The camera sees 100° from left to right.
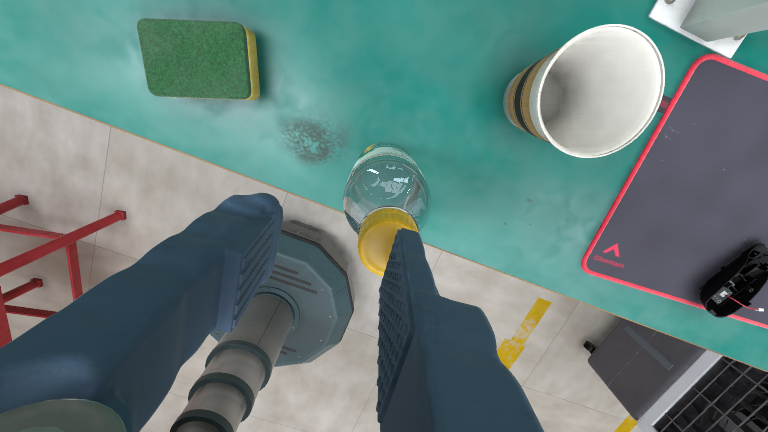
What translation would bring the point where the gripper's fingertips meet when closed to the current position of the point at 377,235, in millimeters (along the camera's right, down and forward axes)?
(-4, -10, 10)

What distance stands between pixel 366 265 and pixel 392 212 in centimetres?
2.9

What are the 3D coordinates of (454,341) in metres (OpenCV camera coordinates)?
(0.016, 0.028, 0.072)

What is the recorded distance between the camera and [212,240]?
8.9cm

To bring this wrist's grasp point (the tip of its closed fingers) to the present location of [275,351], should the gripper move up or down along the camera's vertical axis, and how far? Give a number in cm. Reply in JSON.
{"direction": "down", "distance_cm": 34.7}

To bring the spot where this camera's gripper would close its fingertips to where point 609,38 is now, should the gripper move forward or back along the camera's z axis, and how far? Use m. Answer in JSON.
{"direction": "forward", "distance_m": 0.092}

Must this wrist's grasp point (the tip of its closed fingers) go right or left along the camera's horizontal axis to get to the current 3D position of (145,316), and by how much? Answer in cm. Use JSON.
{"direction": "left", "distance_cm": 4.5}

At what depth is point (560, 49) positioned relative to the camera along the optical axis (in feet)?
0.733

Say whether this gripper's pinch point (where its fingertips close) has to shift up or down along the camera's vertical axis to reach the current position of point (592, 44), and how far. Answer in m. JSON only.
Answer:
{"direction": "up", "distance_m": 0.151}

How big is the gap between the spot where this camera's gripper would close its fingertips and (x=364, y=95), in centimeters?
24.2

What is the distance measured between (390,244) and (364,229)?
14 millimetres

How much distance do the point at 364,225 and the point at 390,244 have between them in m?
0.017

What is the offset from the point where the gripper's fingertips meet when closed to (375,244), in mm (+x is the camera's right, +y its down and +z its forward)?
(-5, -5, 12)

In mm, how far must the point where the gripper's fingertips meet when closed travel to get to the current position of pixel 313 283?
932

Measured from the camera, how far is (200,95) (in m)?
0.306

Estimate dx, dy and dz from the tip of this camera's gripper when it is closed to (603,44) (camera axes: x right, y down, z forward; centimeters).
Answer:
(16.5, -14.9, 10.3)

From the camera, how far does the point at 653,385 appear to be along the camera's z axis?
3.413 ft

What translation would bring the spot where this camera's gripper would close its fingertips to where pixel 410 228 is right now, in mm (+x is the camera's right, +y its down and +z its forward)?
(11, -13, 9)

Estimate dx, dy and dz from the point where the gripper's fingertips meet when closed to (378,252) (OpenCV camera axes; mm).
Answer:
(-4, -2, 13)

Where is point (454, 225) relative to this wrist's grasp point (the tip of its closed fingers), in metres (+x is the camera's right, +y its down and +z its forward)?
(0.082, -0.008, 0.239)
